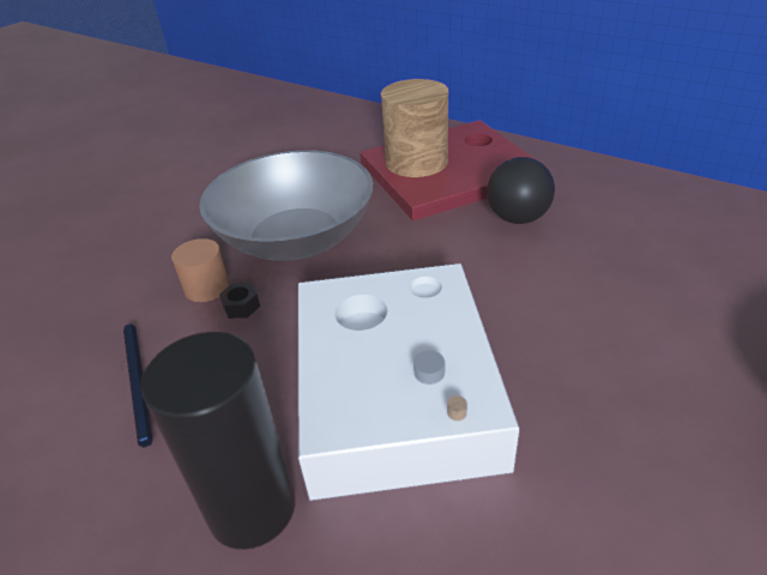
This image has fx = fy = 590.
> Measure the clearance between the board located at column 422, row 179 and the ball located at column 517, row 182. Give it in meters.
0.012
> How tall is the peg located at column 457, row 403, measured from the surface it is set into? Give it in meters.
0.006
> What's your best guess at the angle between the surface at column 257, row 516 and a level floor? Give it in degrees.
90
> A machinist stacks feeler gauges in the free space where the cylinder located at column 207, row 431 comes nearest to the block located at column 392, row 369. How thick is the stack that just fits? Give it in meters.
0.006
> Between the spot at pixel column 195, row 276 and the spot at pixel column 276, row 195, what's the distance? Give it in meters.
0.102
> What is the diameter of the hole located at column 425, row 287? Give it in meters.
0.017
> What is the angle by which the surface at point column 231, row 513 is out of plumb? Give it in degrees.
0
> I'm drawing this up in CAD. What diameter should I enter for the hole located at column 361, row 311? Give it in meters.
0.026
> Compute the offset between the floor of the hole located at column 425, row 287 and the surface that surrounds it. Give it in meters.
0.004
